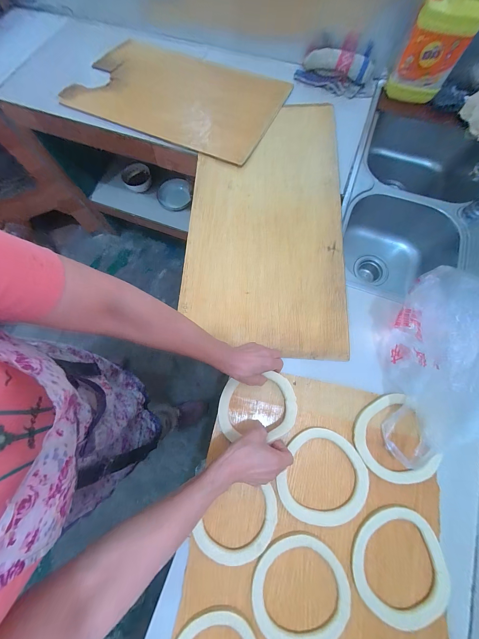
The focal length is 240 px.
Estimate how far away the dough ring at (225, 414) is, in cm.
47.7
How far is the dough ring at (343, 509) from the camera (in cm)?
45.2
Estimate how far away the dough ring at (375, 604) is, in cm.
40.7
